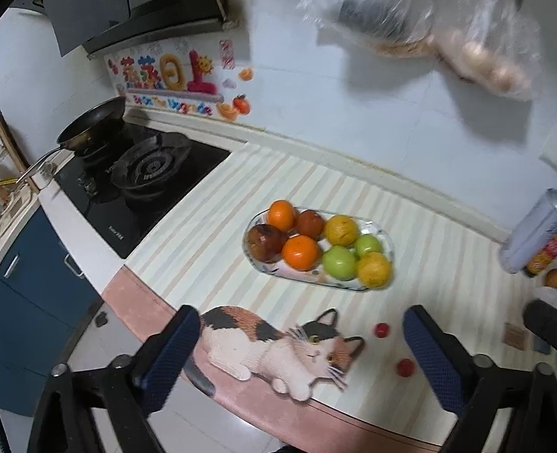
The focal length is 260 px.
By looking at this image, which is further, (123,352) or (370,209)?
(123,352)

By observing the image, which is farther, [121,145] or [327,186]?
[121,145]

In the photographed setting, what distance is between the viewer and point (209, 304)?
0.435 metres

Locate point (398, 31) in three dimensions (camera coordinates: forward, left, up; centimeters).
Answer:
(26.1, -16.4, 28.3)

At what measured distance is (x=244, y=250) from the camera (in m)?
0.470

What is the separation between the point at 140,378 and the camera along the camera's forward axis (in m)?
0.064

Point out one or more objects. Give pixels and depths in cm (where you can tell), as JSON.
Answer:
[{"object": "plastic bag", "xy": [424, 15]}, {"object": "frying pan", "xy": [94, 122]}, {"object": "gas hob", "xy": [144, 183], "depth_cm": 60.7}, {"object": "cat-shaped mat", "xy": [274, 346], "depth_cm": 38.3}, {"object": "striped mat", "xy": [424, 241], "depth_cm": 48.5}, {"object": "oval plate", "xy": [387, 237], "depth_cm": 46.5}]

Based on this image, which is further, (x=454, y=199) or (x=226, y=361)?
(x=454, y=199)

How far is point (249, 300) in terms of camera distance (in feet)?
1.428

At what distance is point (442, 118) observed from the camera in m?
0.387

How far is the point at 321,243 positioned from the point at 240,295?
0.598 feet

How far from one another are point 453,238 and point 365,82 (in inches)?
15.29

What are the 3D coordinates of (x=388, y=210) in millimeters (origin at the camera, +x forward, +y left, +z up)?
(541, -247, 37)

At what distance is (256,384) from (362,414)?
0.173 meters

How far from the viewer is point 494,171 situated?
38.1cm

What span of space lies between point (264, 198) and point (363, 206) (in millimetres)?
222

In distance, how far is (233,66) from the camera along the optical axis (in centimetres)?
55.6

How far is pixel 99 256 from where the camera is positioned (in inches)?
20.01
